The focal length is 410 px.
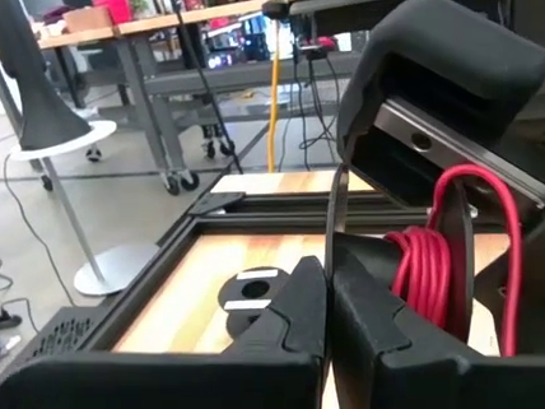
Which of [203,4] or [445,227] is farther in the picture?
[203,4]

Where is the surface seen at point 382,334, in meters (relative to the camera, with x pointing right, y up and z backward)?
(0.017, -0.020, -0.063)

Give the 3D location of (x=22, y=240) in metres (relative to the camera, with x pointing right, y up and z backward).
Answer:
(-1.417, -0.203, -2.375)

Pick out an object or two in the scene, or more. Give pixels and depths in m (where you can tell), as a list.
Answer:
- cable spool (336, 218)
- small black reel (250, 292): 0.372 m

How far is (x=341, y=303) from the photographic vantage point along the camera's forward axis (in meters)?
0.080

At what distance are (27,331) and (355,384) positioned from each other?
1877 mm

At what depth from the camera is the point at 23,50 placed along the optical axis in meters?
1.451

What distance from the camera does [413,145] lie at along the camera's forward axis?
0.118 metres

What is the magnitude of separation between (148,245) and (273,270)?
175.5cm

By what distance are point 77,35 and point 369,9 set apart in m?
2.013

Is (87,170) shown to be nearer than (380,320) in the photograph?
No

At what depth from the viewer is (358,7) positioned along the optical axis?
0.703m

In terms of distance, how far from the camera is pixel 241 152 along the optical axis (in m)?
2.986

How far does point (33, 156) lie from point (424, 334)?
1682 mm

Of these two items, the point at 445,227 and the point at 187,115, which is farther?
the point at 187,115

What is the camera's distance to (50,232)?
2398 millimetres

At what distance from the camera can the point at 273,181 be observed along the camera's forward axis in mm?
651

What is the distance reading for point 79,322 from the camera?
0.705 m
